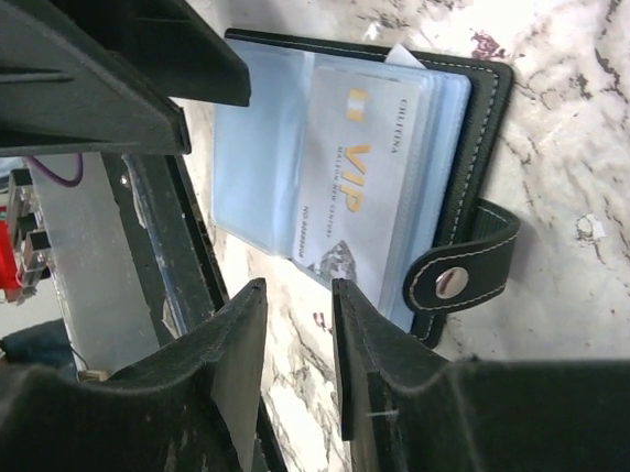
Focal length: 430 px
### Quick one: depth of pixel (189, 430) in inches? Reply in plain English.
The camera is 2.6 inches from pixel (189, 430).

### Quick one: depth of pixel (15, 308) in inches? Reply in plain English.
The camera is 41.8 inches from pixel (15, 308).

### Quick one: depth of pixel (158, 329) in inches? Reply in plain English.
The camera is 15.5 inches from pixel (158, 329).

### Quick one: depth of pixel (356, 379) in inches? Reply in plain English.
The camera is 3.3 inches from pixel (356, 379).

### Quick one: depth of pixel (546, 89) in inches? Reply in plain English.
The camera is 4.7 inches from pixel (546, 89).

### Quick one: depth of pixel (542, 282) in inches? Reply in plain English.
The camera is 5.1 inches from pixel (542, 282).

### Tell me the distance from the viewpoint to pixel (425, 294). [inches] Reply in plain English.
4.4 inches.

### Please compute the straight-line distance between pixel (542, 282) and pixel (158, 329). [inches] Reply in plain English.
That's roughly 13.6 inches.

